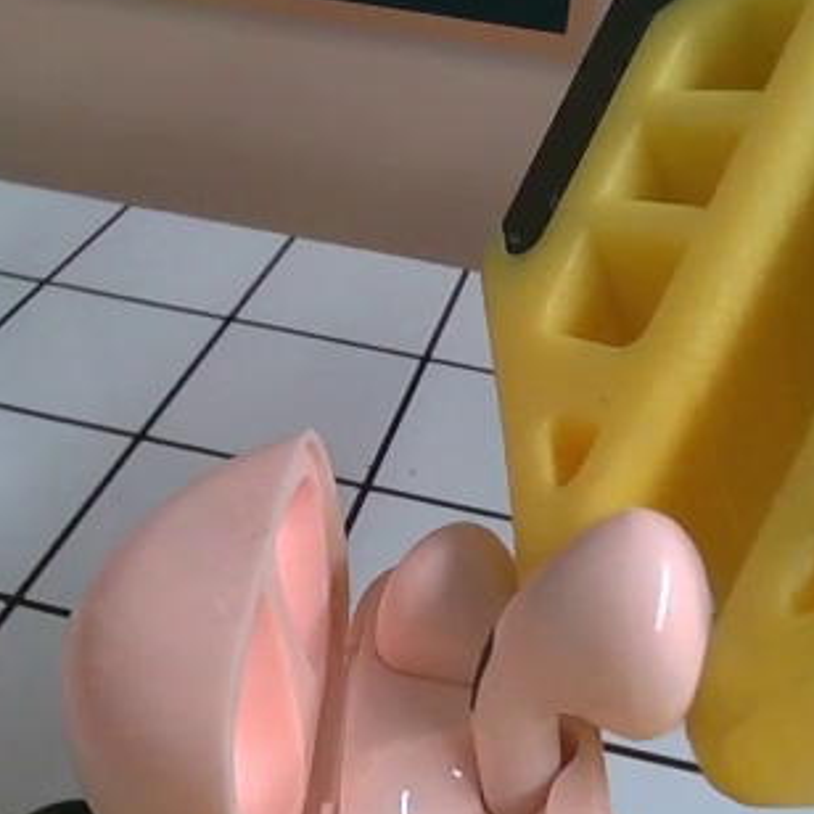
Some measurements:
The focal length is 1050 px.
> What's the distance between the earbud at (603, 638) and the lid at (210, 627)?
a) 2.5 cm
b) 4.4 cm
c) 1.5 cm
d) 7.5 cm
a)
> Jaw opening for the earbud at (603, 638)?
1.2 cm
> Report the depth value at the pale pink charging case.
a) 6.9 cm
b) 11.2 cm
a)
